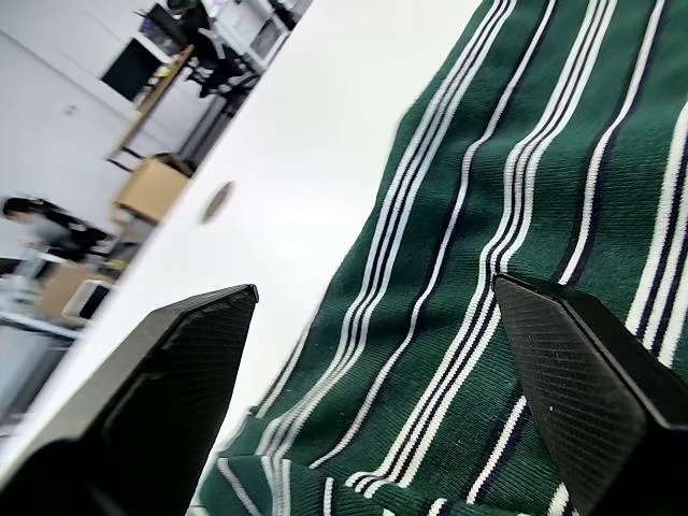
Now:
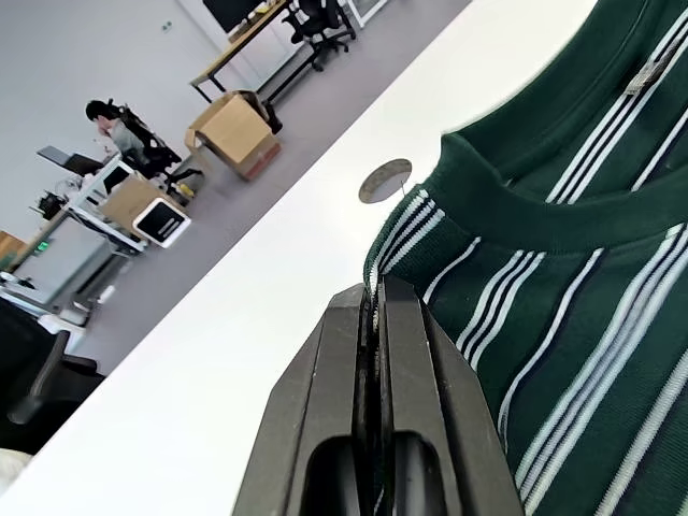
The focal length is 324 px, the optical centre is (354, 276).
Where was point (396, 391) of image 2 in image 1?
on the gripper
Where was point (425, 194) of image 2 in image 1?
moved
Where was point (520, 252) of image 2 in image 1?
moved
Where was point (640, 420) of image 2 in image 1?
moved
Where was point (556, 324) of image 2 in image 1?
moved
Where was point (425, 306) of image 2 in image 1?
on the gripper
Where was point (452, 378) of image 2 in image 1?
on the gripper
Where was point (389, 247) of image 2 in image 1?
moved
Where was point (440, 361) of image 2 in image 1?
on the gripper
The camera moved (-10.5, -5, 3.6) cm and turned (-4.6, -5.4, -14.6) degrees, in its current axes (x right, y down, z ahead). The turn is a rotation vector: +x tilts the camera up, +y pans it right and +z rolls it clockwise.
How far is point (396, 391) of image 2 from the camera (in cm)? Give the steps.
Match in image 1: it moves with the camera, so can't triangulate
Estimated depth ≈ 5.8 cm
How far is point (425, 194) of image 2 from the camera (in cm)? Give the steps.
Match in image 1: it moved, so can't triangulate
Estimated depth ≈ 9.8 cm
